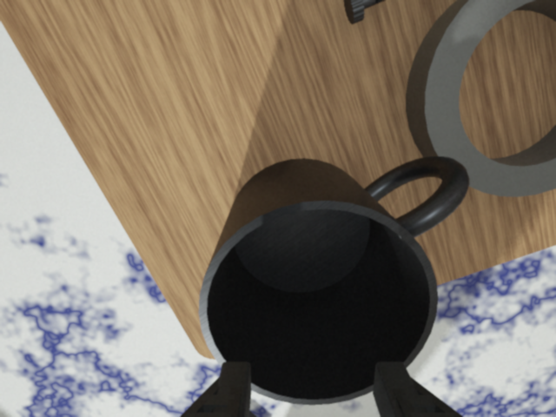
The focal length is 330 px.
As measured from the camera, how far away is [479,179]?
170 millimetres

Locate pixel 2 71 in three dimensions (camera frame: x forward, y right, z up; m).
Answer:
(0.173, -0.146, 0.073)

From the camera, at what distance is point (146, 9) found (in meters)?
0.164

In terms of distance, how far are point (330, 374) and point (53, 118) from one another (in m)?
0.197

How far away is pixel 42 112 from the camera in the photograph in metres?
0.180

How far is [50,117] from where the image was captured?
0.593 feet

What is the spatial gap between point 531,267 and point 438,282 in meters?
0.061

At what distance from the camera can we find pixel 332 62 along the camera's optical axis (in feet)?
0.568

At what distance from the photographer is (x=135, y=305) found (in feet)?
0.720

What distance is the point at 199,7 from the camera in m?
0.164

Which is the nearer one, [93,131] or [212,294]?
[212,294]

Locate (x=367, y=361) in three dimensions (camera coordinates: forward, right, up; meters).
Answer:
(0.145, 0.040, -0.068)

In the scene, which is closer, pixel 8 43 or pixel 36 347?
pixel 8 43

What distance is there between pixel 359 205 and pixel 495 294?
6.85 inches

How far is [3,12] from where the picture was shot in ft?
0.537

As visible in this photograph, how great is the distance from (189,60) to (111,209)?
3.91 inches

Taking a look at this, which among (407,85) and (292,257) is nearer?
(407,85)

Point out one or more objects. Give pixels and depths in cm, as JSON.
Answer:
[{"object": "mug", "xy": [324, 278], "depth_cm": 20.9}]
